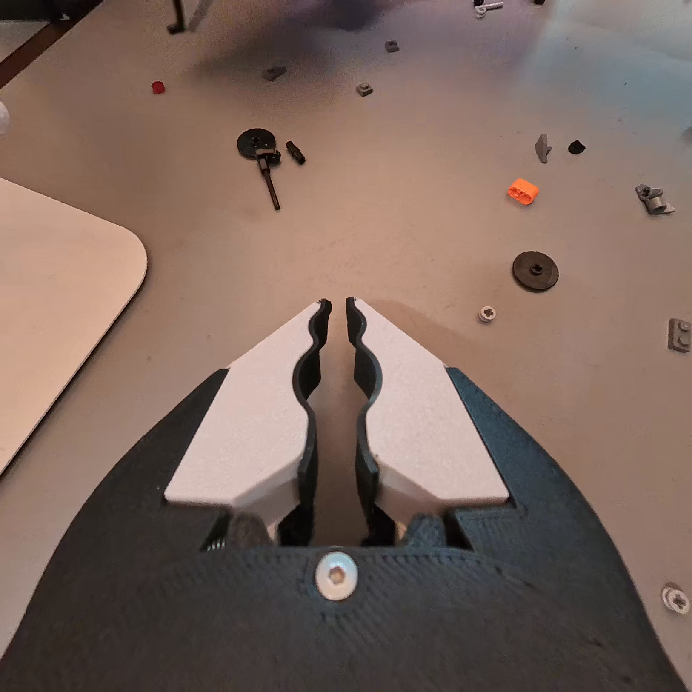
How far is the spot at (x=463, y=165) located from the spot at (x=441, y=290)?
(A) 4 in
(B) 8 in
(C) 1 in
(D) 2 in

A

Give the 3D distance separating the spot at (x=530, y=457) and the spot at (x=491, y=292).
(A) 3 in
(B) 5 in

B

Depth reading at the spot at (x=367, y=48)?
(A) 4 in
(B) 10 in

B

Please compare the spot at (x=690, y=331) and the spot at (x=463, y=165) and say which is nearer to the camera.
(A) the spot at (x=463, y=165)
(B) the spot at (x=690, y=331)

B

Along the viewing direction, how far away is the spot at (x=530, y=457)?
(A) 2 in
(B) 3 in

B

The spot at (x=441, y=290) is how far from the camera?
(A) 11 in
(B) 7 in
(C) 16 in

B

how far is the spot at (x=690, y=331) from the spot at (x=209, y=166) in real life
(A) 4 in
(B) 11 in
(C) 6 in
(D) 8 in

B

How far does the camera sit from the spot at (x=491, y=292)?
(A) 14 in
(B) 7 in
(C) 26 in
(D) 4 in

B

